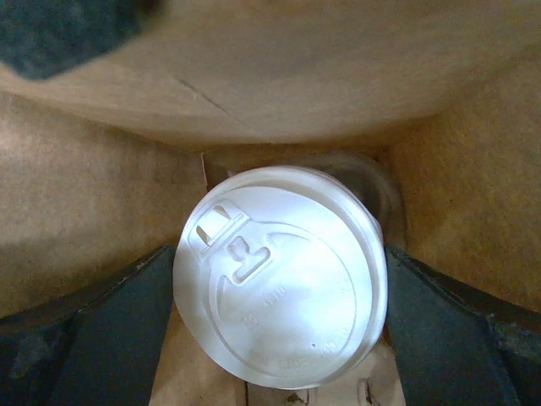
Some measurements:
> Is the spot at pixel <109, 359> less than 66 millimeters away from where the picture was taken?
no
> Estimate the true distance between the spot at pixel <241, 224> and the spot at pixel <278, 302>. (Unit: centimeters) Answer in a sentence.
The actual distance between the spot at pixel <241, 224> and the spot at pixel <278, 302> is close to 3.2 centimeters.
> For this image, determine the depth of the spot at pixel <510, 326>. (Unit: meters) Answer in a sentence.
Seen from the camera, the spot at pixel <510, 326> lies at a depth of 0.067 meters.
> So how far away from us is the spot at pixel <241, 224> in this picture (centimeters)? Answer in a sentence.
The camera is separated from the spot at pixel <241, 224> by 13.5 centimeters.
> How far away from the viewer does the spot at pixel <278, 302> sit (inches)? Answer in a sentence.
Measured from the camera, the spot at pixel <278, 302> is 5.4 inches away.
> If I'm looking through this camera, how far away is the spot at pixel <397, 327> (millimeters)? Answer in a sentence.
The z-distance from the camera to the spot at pixel <397, 327> is 122 millimeters.
